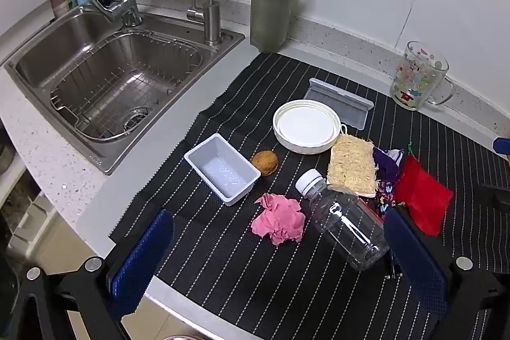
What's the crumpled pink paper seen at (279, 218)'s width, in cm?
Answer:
5.0
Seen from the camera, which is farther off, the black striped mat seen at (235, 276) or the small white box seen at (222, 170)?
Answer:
small white box
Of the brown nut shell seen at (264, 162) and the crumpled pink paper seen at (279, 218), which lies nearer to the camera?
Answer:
crumpled pink paper
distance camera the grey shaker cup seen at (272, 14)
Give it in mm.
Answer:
422
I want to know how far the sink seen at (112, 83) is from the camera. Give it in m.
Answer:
0.551
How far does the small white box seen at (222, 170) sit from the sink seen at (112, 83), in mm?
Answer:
473
